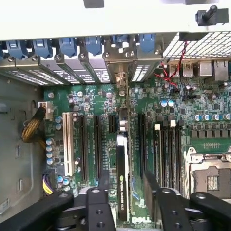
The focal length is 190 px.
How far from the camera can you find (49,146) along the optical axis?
260 mm

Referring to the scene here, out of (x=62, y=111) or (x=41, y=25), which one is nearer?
(x=41, y=25)

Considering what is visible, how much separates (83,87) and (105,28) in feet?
0.510

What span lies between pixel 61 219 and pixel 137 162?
180mm

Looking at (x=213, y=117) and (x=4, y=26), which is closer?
(x=4, y=26)

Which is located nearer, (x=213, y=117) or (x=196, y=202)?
(x=196, y=202)

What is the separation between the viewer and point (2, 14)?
12.0 centimetres

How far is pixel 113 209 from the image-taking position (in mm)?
265

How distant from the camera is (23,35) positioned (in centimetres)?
12.0

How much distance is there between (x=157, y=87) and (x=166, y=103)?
26 millimetres

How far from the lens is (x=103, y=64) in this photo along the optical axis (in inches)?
6.78

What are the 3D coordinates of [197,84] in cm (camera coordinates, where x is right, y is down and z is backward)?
(11.2, -4.1, -26.3)

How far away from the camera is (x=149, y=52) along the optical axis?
157 millimetres

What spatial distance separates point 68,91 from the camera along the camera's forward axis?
26.8cm

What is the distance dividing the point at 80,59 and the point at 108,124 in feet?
0.399

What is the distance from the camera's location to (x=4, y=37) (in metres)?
0.120

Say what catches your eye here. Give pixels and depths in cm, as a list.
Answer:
- motherboard [190, 103]: 26.4 cm

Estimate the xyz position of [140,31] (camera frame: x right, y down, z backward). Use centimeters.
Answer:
(1.5, -5.1, -11.7)
